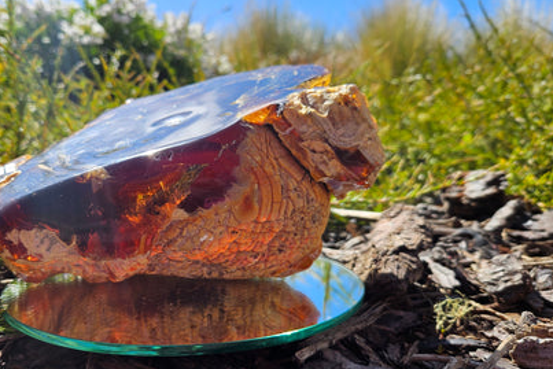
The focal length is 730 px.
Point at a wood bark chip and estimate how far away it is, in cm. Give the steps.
Position in the image: (389, 251)
Edges: (361, 277), (424, 220)
Apparent size = sqrt((424 - 361)^2 + (277 - 220)^2) = 85 px
True size ≈ 3.5 cm
Depth = focal length * true size / apparent size = 730 * 3.5 / 85 = 30.1 cm
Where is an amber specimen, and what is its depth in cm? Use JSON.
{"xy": [187, 181], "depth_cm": 22.5}
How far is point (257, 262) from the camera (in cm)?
25.4
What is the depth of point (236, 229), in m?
0.237
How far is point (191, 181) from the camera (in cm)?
22.6
